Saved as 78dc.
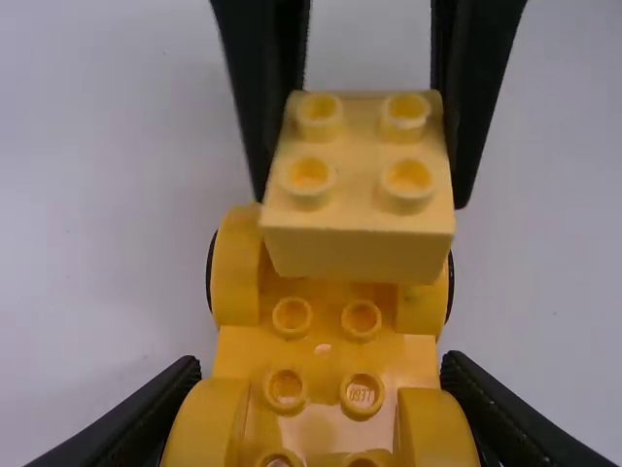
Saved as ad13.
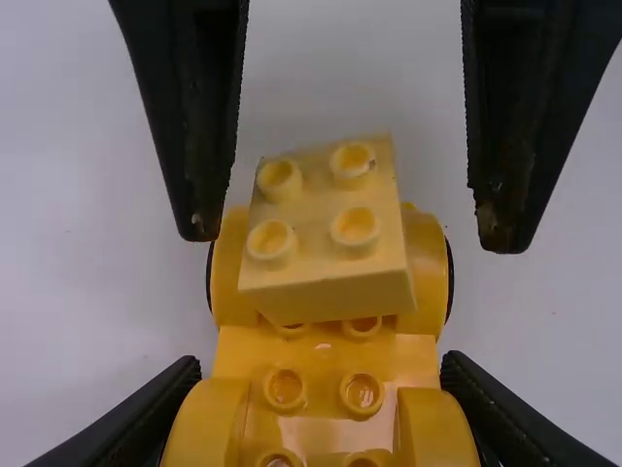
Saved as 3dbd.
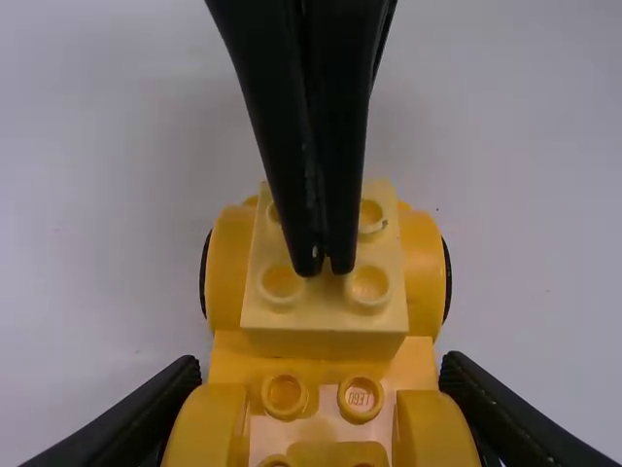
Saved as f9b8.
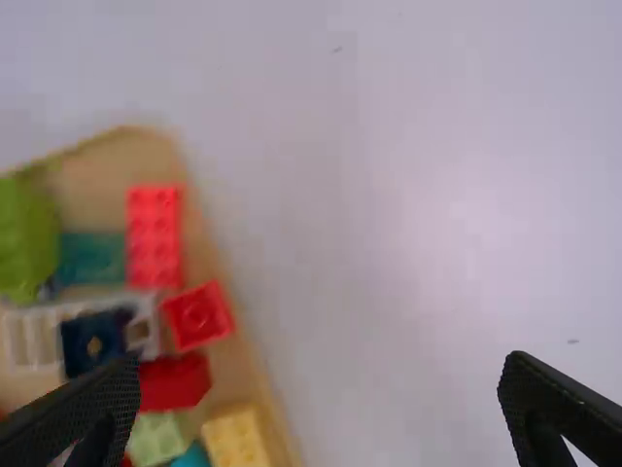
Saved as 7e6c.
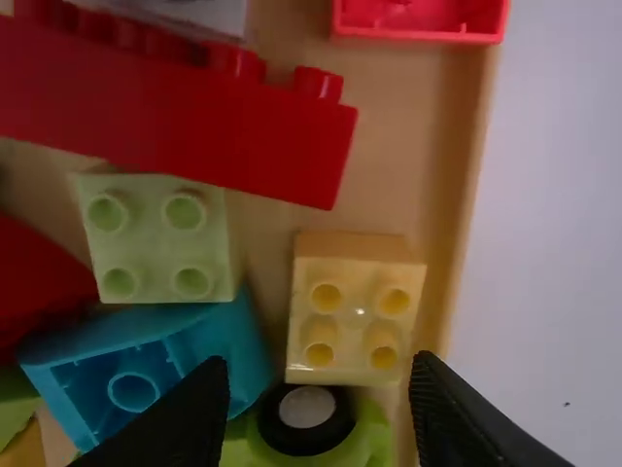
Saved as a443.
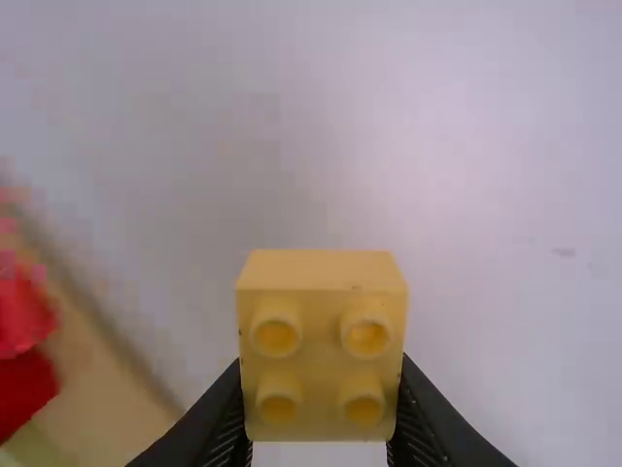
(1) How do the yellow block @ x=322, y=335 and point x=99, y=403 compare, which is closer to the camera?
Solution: The yellow block @ x=322, y=335 is in front.
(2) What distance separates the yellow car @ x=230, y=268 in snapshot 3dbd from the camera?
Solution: Roughly 0.087 m.
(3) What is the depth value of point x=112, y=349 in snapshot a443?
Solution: 0.169 m, roughly.
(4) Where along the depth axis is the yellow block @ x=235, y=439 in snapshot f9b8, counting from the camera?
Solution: Somewhere near 0.221 m.
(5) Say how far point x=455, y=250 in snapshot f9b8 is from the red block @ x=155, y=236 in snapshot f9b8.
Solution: I get 0.183 m.
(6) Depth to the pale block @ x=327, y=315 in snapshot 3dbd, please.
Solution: 0.072 m from the camera.
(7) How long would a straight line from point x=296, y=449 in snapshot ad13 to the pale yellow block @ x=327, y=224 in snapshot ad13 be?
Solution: About 0.045 m.
